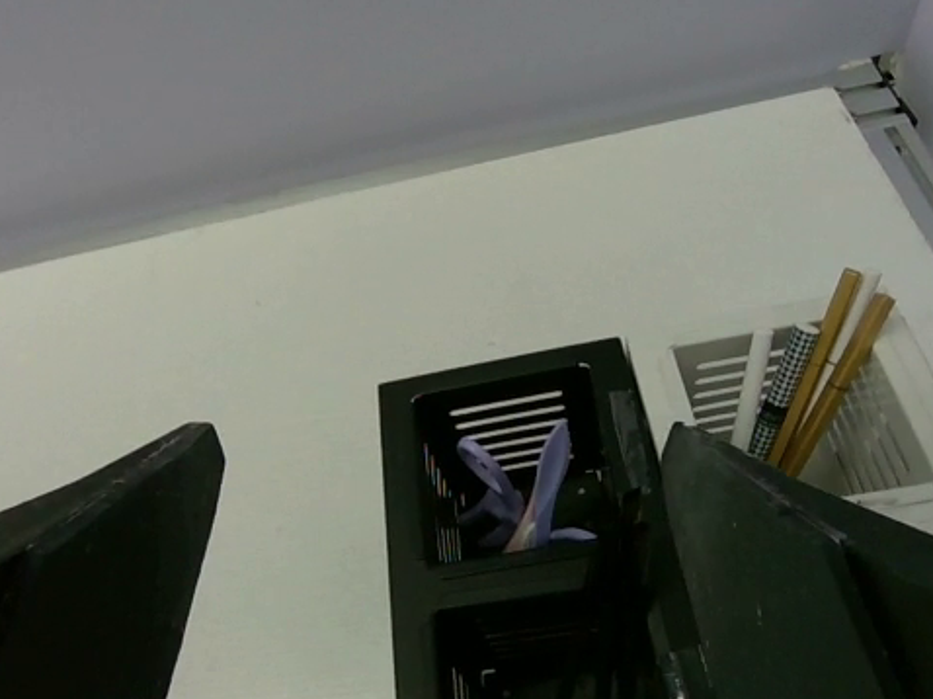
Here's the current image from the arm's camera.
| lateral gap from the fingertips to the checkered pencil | 0.14 meters to the right |
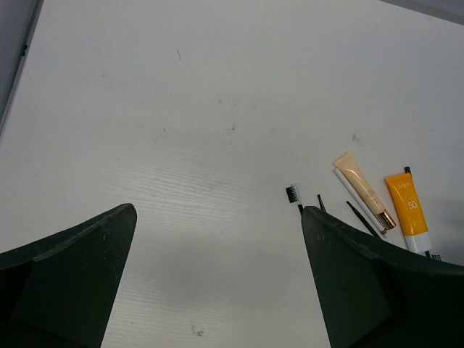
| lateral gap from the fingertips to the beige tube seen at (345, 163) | 0.18 meters to the right |
